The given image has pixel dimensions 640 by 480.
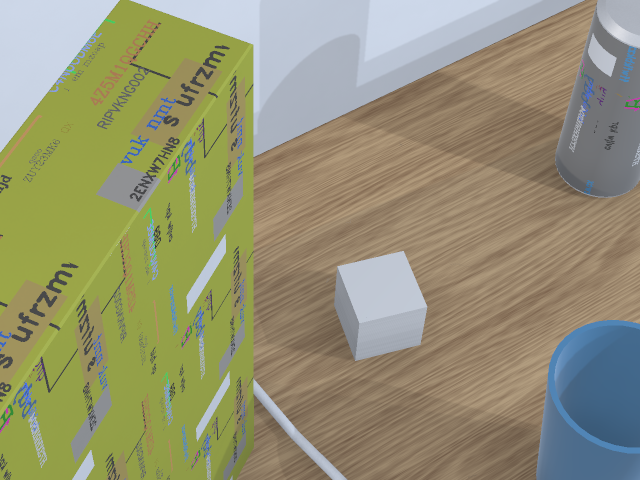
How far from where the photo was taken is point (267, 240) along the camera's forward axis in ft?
2.605

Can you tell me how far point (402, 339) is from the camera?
745 mm

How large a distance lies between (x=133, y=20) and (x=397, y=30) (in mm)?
447

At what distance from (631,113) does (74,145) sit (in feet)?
1.321

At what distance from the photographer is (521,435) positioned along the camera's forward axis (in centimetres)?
72.5

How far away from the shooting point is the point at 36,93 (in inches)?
29.59

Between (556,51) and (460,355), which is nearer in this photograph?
(460,355)

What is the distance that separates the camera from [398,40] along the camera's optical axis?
91.5 centimetres

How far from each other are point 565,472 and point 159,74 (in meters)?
0.307

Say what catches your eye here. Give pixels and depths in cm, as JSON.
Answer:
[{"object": "block", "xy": [379, 305], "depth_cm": 72.5}]

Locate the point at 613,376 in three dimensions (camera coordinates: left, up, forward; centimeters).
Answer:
(-14.5, -6.7, 67.9)

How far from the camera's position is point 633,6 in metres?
0.728

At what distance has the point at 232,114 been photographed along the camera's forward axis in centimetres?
48.1

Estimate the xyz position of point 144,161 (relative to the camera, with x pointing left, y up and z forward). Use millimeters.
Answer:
(56, 25, 441)

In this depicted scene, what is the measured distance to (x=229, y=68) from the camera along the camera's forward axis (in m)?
0.467

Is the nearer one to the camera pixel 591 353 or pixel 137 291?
pixel 137 291

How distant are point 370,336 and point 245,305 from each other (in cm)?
15.3

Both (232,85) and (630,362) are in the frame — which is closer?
(232,85)
